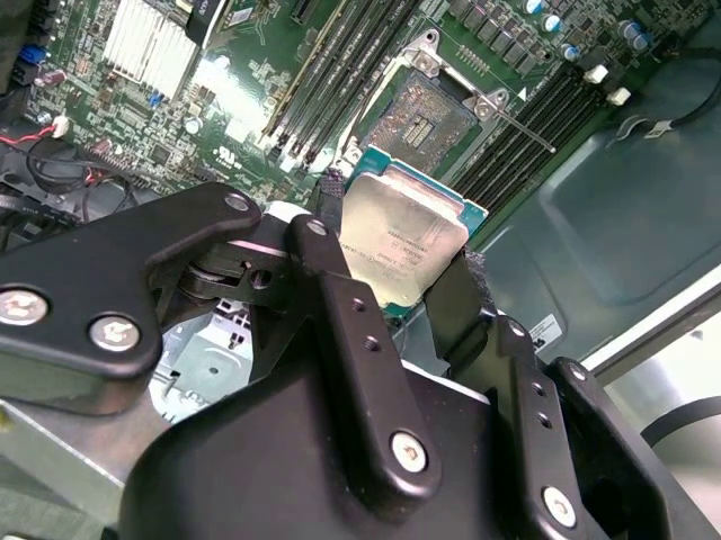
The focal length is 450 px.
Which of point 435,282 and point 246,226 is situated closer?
point 246,226

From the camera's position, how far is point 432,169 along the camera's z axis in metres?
0.297

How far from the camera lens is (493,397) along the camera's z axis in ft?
0.315

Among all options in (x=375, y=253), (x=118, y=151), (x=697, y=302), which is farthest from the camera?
(x=118, y=151)

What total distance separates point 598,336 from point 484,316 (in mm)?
98

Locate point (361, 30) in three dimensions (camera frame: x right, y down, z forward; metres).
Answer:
(0.001, -0.135, 0.253)

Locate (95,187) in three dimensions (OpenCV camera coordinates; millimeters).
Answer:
(-185, -57, 311)

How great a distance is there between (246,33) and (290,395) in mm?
251

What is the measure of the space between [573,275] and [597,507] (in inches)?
6.54

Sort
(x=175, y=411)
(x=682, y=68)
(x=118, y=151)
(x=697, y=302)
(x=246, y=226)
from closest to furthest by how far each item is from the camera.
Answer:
(x=246, y=226)
(x=697, y=302)
(x=682, y=68)
(x=118, y=151)
(x=175, y=411)

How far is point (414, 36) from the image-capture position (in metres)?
0.254

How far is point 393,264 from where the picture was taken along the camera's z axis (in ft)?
0.495

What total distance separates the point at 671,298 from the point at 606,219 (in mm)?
79

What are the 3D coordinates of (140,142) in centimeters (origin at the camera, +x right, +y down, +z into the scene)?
(-14.6, -8.4, 29.7)

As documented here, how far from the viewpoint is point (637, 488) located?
0.281 ft

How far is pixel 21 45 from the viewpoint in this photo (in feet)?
0.797

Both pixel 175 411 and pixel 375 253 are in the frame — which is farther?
pixel 175 411

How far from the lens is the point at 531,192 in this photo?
0.305 metres

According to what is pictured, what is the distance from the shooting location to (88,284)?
6.5 centimetres

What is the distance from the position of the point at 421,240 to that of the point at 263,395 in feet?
0.296

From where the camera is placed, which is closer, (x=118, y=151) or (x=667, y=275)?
(x=667, y=275)

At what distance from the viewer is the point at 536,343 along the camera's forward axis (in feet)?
0.768

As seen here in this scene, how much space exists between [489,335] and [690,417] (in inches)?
11.14
